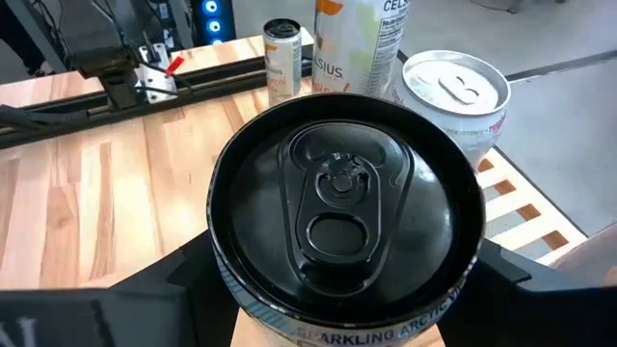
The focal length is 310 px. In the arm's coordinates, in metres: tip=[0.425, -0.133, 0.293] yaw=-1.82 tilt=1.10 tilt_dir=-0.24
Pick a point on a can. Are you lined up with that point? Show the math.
Can: pixel (343, 208)
Going straight down, the gripper lands at: (336, 223)
Error right in the image ≈ -0.002 m
Error up in the image ≈ -0.016 m, ignoring height (the point only appears above the landing spot because of the viewpoint)
Image right, in the arm's axes = (cos(yaw), sin(yaw)) = (cos(-1.82), sin(-1.82)) = (-0.247, -0.969)
Image up, in the arm's axes = (-sin(yaw), cos(yaw)) = (0.969, -0.247)
Move = error right * image right + error up * image up = -0.002 * (-0.247, -0.969) + (-0.016) * (0.969, -0.247) = (-0.015, 0.006) m
New position = tip + move = (0.425, -0.133) + (-0.015, 0.006) = (0.410, -0.127) m
Distance to move = sqrt((-0.015)^2 + 0.006^2) = 0.016 m
Lined up (within 0.02 m)? 0.016 < 0.02, so yes
